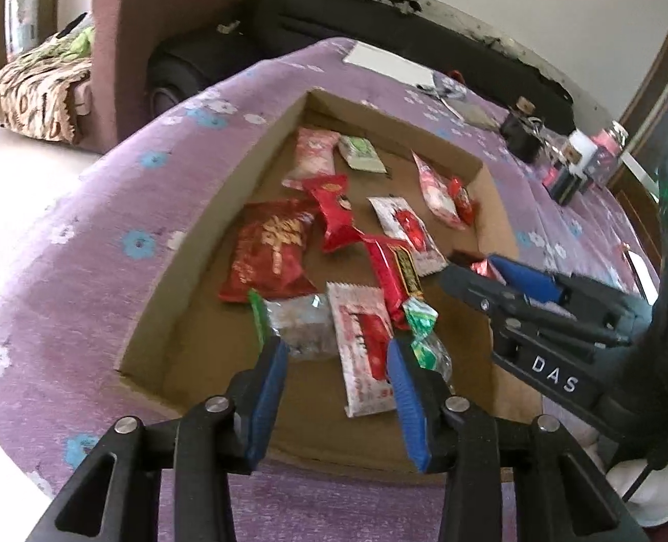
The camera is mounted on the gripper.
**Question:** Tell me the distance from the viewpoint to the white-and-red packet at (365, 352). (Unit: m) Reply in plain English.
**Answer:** The estimated depth of the white-and-red packet at (365, 352) from the camera is 0.156 m.

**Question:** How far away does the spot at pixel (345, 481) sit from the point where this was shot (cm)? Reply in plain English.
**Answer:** From where the picture was taken, the spot at pixel (345, 481) is about 12.3 cm away.

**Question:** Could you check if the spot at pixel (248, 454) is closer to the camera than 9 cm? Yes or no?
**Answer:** yes

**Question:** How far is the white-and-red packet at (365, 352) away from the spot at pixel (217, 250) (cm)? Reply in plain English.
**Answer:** The segment joining the white-and-red packet at (365, 352) and the spot at pixel (217, 250) has a length of 10.3 cm.

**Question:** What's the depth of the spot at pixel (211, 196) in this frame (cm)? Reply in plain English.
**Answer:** From the viewpoint of this photo, the spot at pixel (211, 196) is 15.8 cm away.

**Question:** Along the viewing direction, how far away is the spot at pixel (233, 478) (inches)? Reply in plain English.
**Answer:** In camera coordinates, the spot at pixel (233, 478) has a depth of 4.3 in.

